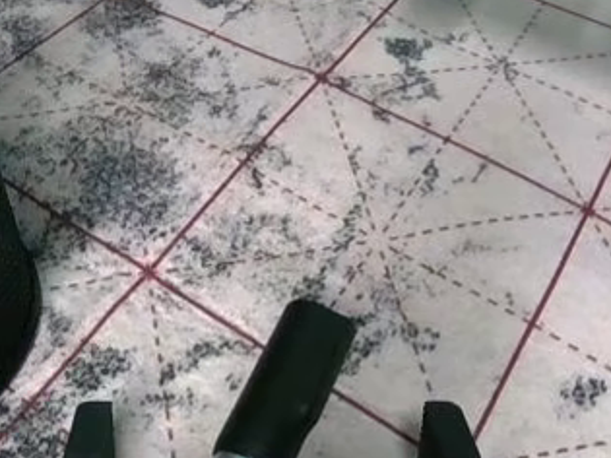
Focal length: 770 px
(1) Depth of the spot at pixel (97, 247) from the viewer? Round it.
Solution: 9 inches
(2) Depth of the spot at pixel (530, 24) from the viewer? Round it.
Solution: 12 inches
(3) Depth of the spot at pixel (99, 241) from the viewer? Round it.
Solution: 9 inches
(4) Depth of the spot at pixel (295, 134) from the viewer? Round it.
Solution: 10 inches
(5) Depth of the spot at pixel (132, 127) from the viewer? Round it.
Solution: 10 inches
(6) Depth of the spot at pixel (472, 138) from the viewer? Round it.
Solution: 11 inches
